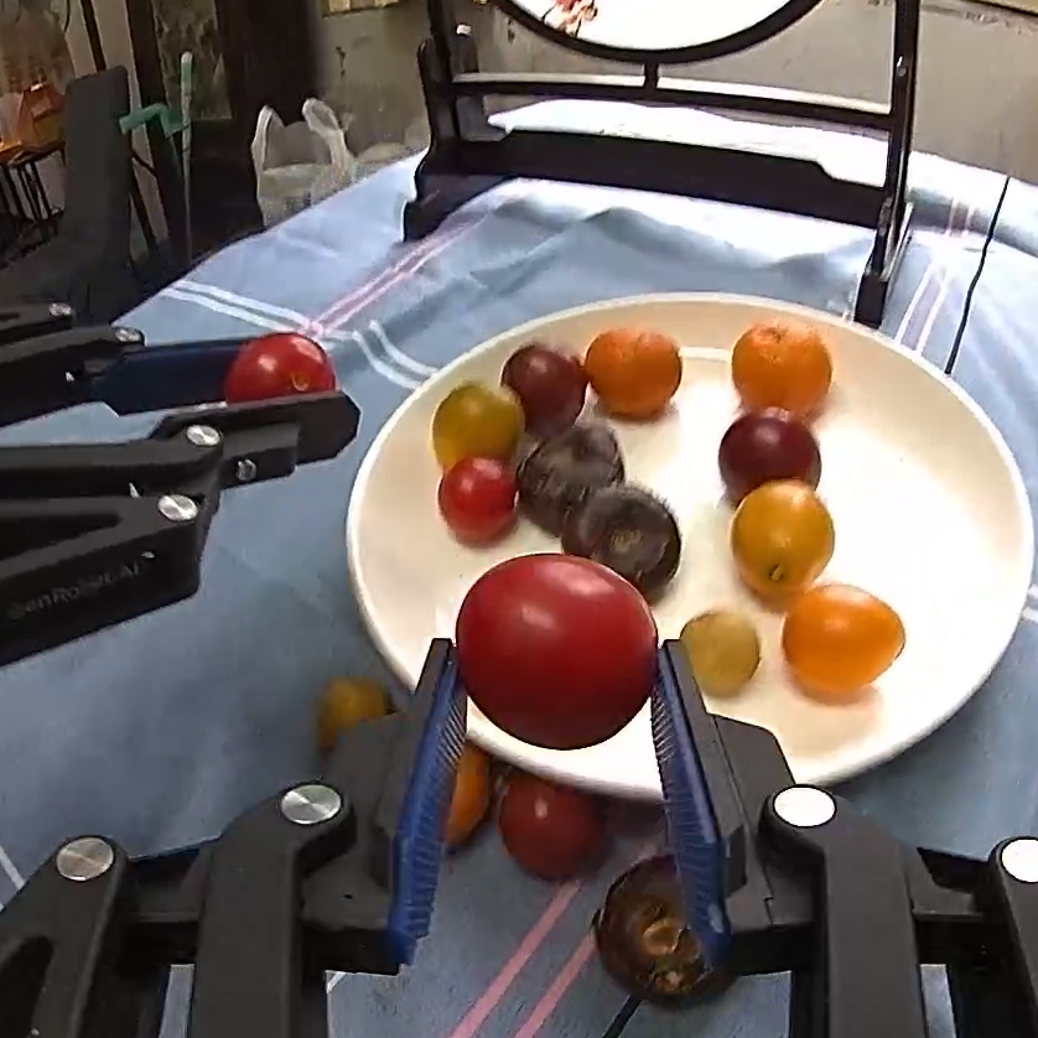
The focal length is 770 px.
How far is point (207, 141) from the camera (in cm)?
154.5
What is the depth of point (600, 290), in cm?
46.2
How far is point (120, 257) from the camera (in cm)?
174.1
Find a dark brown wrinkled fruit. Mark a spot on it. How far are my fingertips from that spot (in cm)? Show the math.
Where the fingertips would meet: at (566, 679), depth ≈ 12.9 cm
Dark brown wrinkled fruit: at (619, 528), depth ≈ 26.4 cm
Forward = object depth - fingertip depth = 26.4 - 12.9 = 13.5 cm
Right of the fingertips ≈ 2.0 cm
Down from the fingertips ≈ -1.6 cm
Distance = √(forward² + right² + down²) = √(13.5² + 2.0² + (-1.6)²) = 13.7 cm
